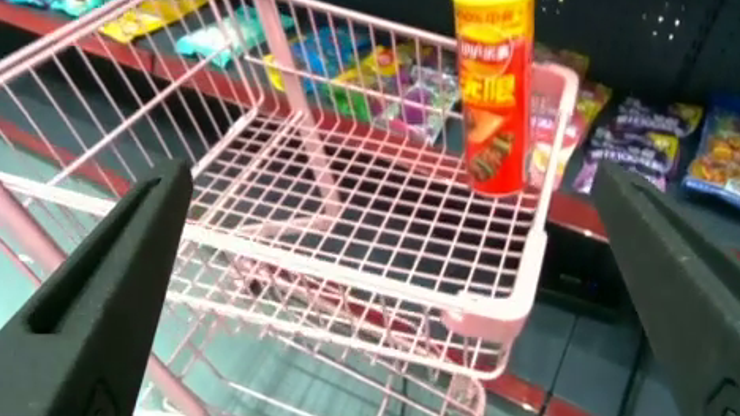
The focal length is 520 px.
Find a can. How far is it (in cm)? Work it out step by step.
Pixel: (498, 81)
Endpoints: (459, 81), (528, 81)
Apparent size = 528 - 459 = 69 px
Physical size ~ 6.1 cm
Depth = focal length * physical size / apparent size = 520 * 6.1 / 69 = 46.0 cm
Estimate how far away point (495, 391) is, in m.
0.92
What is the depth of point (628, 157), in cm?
69.6
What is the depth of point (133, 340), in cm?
9.6
